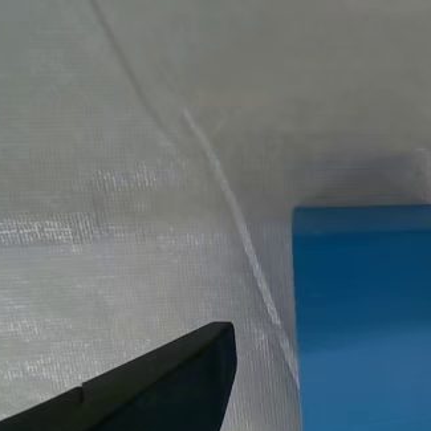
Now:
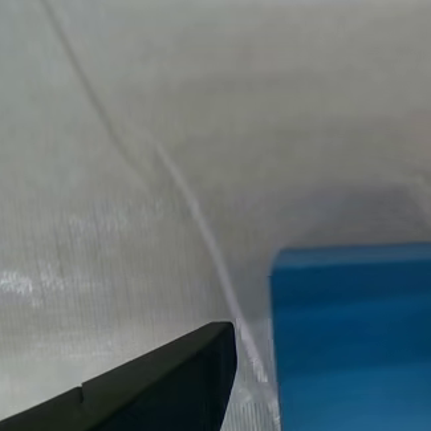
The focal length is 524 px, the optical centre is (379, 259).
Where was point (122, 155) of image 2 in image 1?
[152, 118]
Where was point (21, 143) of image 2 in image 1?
[60, 105]
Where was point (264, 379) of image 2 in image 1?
[278, 322]
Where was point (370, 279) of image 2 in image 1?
[378, 244]
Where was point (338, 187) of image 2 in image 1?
[348, 153]
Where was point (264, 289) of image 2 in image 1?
[279, 243]
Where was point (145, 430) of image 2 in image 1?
on the gripper
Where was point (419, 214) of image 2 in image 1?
[420, 179]
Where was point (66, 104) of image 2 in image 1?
[101, 68]
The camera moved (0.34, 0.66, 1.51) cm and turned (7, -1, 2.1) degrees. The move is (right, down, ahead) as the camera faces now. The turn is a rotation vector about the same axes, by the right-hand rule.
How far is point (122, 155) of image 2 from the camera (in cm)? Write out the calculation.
Match in image 1: (152, 118)
Lens distortion: small
Without the rotation = (152, 118) rotated by (-7, 1, -2.1) degrees = (164, 193)
Shift in x = 164 − 122 = 42 px
Pixels from centre = 164 − 379 = -215 px
Depth = (focal length × move right − pixels from centre × move ahead) ÷ shift = (524 × 0.34 − (-215) × 1.51) ÷ 42 = (178.16 − (-324.65)) ÷ 42 = 502.81 ÷ 42 = 12.0 cm
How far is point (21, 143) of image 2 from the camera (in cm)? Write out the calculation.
Match in image 1: (60, 105)
Lens distortion: small
Without the rotation = (60, 105) rotated by (-7, 1, -2.1) degrees = (76, 185)
Shift in x = 76 − 21 = 55 px
Pixels from centre = 76 − 379 = -303 px
Depth = (focal length × move right − pixels from centre × move ahead) ÷ shift = (524 × 0.34 − (-303) × 1.51) ÷ 55 = (178.16 − (-457.53)) ÷ 55 = 635.69 ÷ 55 = 11.6 cm
